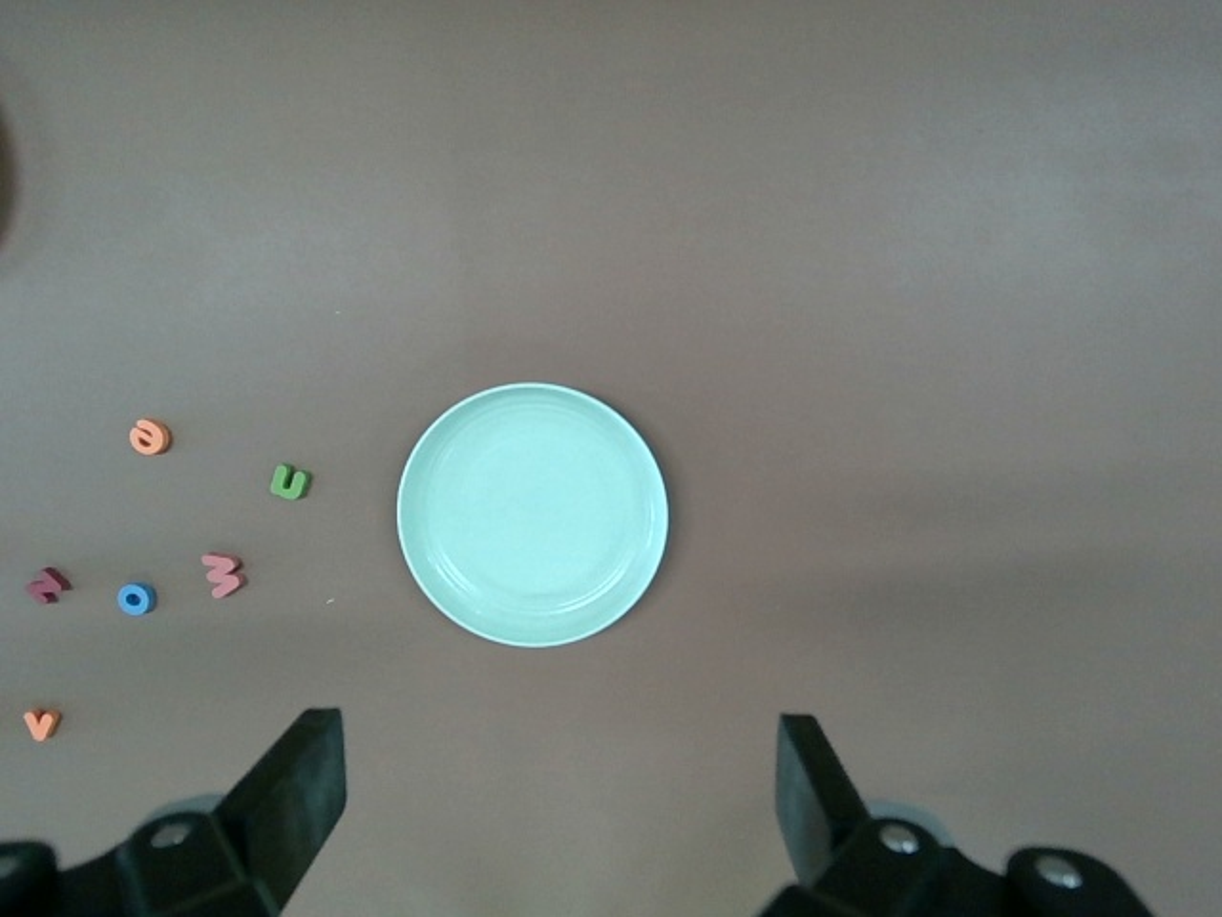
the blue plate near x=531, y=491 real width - 198 mm
